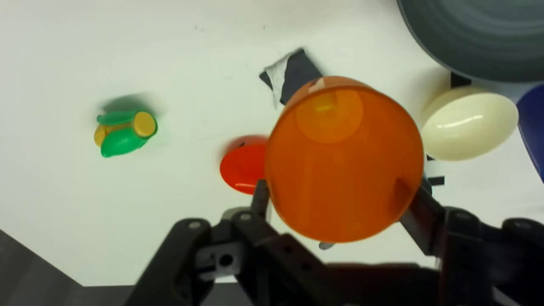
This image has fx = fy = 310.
Depth-wise, of the surface at (411,38) and the surface at (472,195), the nearer is the surface at (411,38).
The surface at (66,227) has a depth from the camera of 54.4 cm.
Between the surface at (47,188) and the surface at (446,288), the one lying at greater depth is the surface at (47,188).
Seen from the camera, the surface at (223,22) lies at a depth of 27.0 cm.
